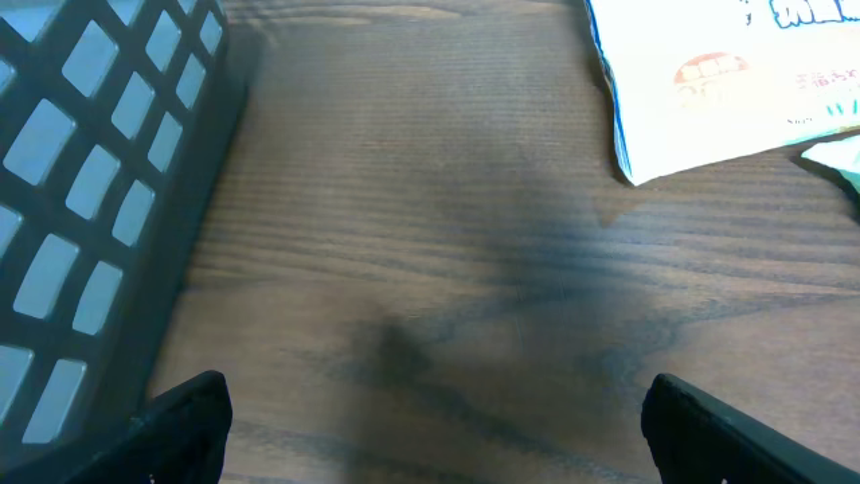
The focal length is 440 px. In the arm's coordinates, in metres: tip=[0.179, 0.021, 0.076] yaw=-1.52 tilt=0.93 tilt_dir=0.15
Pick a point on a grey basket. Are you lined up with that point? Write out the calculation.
Grey basket: pixel (124, 92)
Where the gripper would land if lowered straight down: (459, 427)
Offset right in the picture: about -0.117 m
Offset up in the picture: about 0.109 m
Picture right, in the arm's axes = (cos(yaw), sin(yaw)) = (cos(-1.52), sin(-1.52)) = (0.051, -0.999)
Picture up, in the arm's axes = (-sin(yaw), cos(yaw)) = (0.999, 0.051)
Move = offset right * picture right + offset up * picture up = -0.117 * (0.051, -0.999) + 0.109 * (0.999, 0.051) = (0.103, 0.122) m
New position = tip + move = (0.179, 0.021) + (0.103, 0.122) = (0.282, 0.143) m
Distance to move = sqrt(0.103^2 + 0.122^2) = 0.160 m
Lined up (within 0.02 m)? 0.160 >= 0.02, so no
